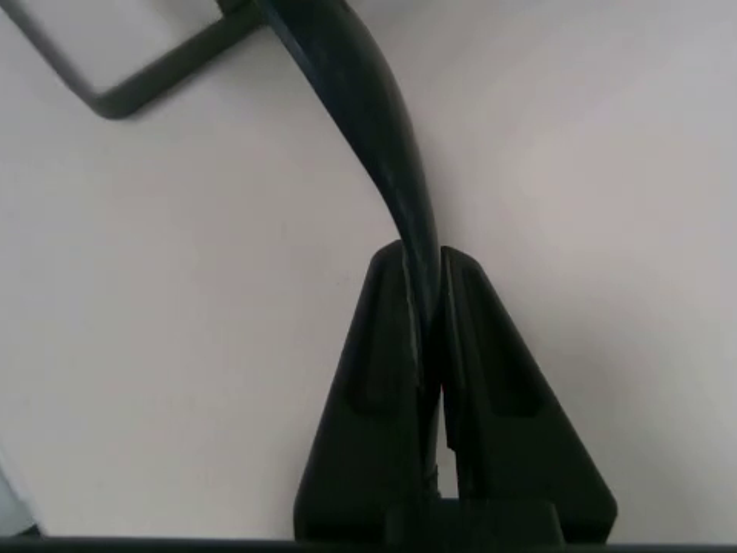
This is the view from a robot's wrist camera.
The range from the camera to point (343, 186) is 0.166 m.
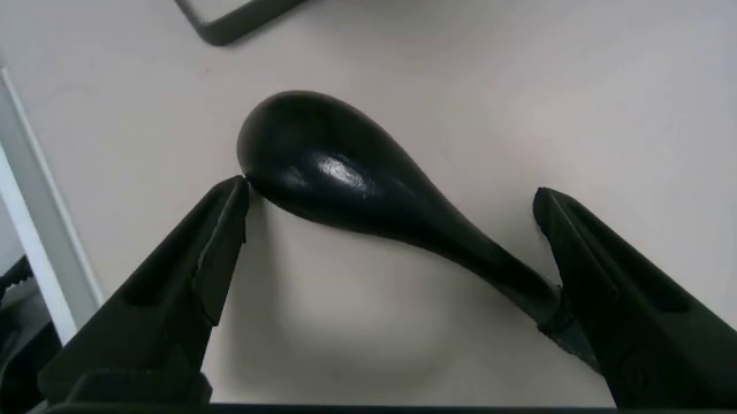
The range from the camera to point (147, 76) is 0.142 m.
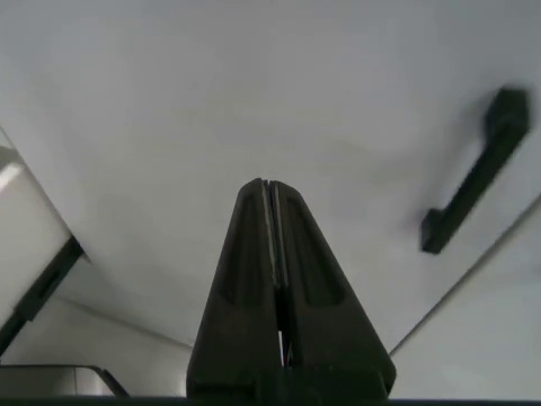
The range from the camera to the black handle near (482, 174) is 0.163 m.
